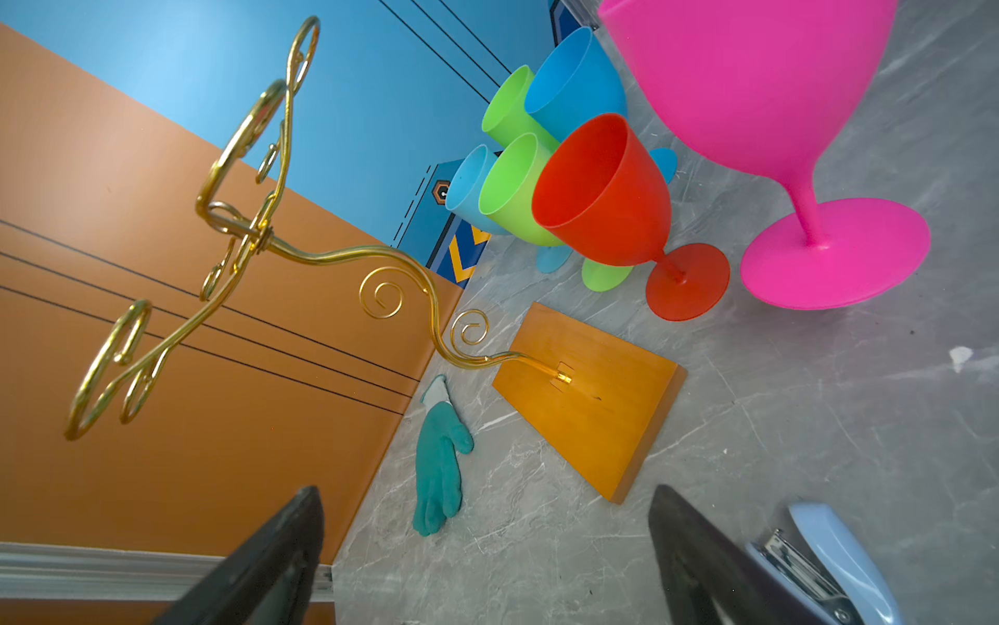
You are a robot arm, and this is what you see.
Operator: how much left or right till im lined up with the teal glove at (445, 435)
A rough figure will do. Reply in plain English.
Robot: It's 56 mm left.
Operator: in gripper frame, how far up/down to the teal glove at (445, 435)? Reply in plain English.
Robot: The gripper should go 296 mm down.
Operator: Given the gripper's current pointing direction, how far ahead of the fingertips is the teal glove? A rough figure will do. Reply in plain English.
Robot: 317 mm in the pointing direction.
